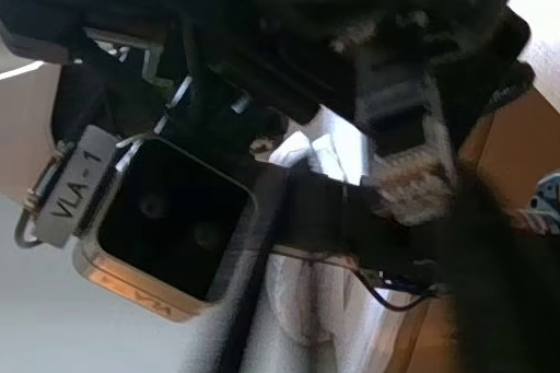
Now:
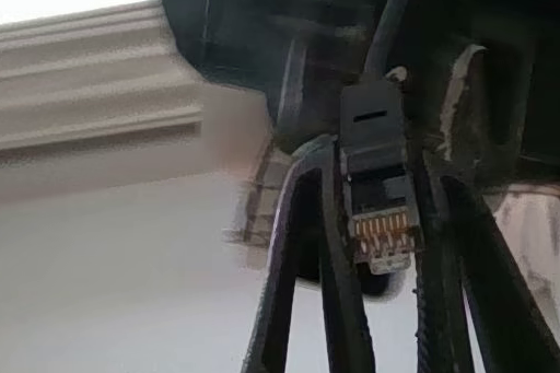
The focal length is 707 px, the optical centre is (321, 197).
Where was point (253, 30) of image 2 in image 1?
moved
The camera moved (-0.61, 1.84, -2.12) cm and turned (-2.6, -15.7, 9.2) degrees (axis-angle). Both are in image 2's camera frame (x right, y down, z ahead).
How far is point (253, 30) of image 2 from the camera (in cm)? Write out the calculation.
In image 1: it moved, so can't triangulate
Depth ≈ 20.0 cm
